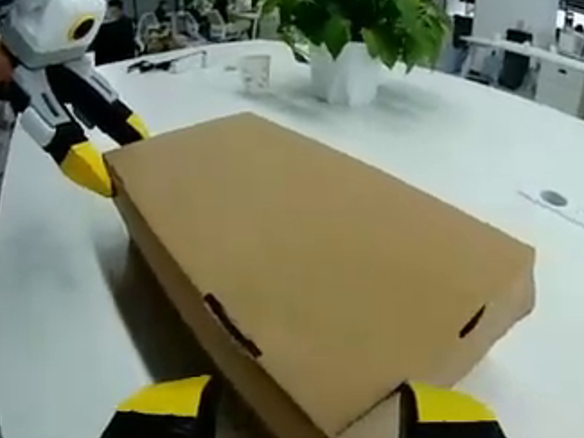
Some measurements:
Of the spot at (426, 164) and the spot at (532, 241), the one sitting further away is the spot at (426, 164).
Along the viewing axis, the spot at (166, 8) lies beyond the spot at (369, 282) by 5316 millimetres.
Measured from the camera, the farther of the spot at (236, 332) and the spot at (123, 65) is the spot at (123, 65).
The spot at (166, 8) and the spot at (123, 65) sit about 5334 millimetres from each other.
